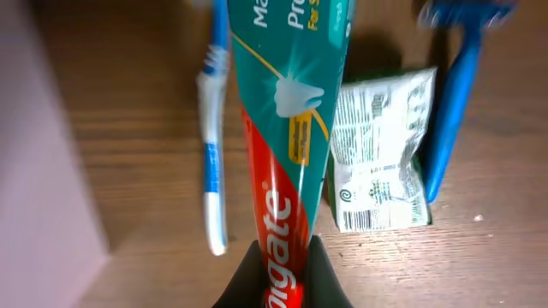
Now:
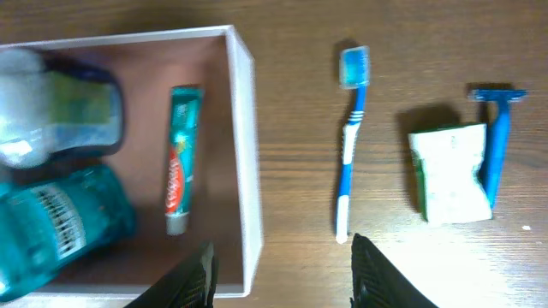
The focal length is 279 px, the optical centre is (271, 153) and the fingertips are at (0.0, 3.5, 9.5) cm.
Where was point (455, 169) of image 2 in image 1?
[379, 151]
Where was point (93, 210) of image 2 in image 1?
out of view
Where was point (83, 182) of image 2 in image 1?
out of view
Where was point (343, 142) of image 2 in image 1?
[200, 105]
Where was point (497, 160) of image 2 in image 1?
[450, 128]
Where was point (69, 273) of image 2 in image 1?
out of view
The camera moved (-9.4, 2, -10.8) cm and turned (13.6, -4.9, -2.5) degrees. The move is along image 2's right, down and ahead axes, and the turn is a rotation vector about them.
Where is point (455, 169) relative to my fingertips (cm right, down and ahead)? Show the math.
Same point in image 1: (379, 151)
Lens distortion: small
Corrected for the turn = (379, 151) rotated by (-13.6, 4.9, 2.5) degrees = (410, 225)
Parallax in y = 225 − 169 = 56 px
Pixels from centre = 225 − 153 = 72 px
Depth = (focal length × move down − pixels from centre × move ahead) / parallax = (279 × 2 − 72 × (-10.8)) / 56 = (558 − (-777.6)) / 56 = 1335.6 / 56 = 23.8 cm
Right of the camera = (x − centre x) × depth / focal length = (455 − 271) × 23.8 / 279 = 15.7 cm
Down from the camera = (y − centre y) × depth / focal length = (169 − 153) × 23.8 / 279 = 1.4 cm
Offset = (right, down, depth) − fingertips = (15.7, 1.4, 23.8) − (0.0, 3.5, 9.5) = (15.7, -2.1, 14.3) cm
Is that point where the fingertips would close? no
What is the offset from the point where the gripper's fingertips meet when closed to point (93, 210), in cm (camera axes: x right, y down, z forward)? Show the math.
Same point in image 1: out of view, so can't triangulate
Estimated depth ≈ 24.6 cm
Right of the camera ≈ -15.9 cm
Down from the camera ≈ 5.2 cm
Offset = (right, down, depth) − fingertips = (-15.9, 5.2, 24.6) − (0.0, 3.5, 9.5) = (-15.9, 1.7, 15.1) cm
Is that point where the fingertips would close? no
